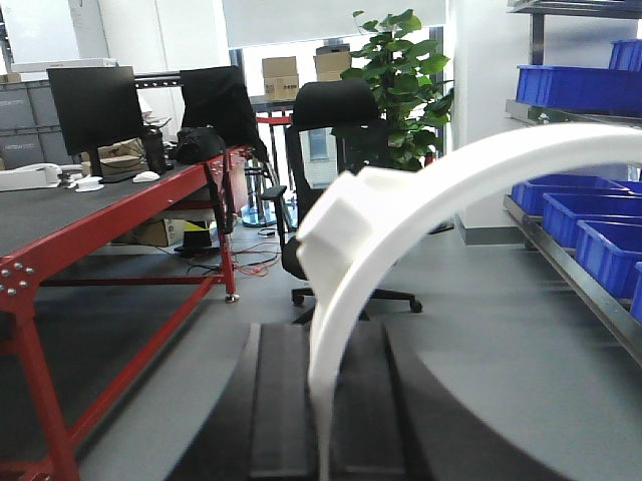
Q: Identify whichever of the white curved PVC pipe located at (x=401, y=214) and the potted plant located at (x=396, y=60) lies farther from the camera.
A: the potted plant
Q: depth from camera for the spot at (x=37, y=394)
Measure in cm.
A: 130.4 centimeters
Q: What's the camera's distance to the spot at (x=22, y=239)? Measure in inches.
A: 53.7 inches
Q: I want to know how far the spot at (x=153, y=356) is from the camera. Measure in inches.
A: 85.6 inches
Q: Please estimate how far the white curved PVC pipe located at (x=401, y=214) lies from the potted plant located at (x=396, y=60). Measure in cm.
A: 337.9 centimeters
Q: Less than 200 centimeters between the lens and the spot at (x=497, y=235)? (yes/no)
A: no
